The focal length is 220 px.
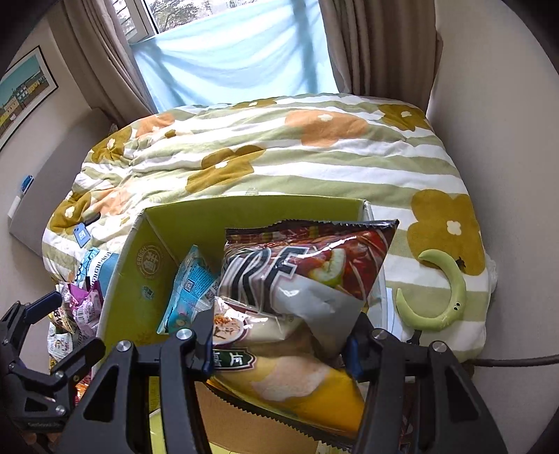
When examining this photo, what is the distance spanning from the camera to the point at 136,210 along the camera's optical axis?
0.69 m

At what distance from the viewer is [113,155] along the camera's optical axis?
84.6cm

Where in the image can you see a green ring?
(443, 297)

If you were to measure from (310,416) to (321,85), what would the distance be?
1.34 m

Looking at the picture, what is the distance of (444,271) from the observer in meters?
0.37

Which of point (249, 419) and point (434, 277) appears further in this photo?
point (434, 277)

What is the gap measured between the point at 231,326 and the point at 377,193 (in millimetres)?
538

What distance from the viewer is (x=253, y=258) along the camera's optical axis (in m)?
0.10

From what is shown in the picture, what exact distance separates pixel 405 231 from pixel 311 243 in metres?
0.45

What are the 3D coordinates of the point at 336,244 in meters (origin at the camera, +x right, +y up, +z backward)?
(0.024, -0.002, -0.088)

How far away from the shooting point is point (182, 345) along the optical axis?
2.76 inches

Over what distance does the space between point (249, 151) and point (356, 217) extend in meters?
0.59

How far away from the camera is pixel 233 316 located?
8.6cm

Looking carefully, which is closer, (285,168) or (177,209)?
(177,209)

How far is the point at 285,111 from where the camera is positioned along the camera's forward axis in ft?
2.40

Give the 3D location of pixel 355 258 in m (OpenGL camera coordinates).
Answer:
(0.030, -0.008, -0.082)

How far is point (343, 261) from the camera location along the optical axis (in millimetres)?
82

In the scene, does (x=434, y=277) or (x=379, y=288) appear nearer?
(x=379, y=288)

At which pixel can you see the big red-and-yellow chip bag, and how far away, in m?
[300,278], 0.082 m
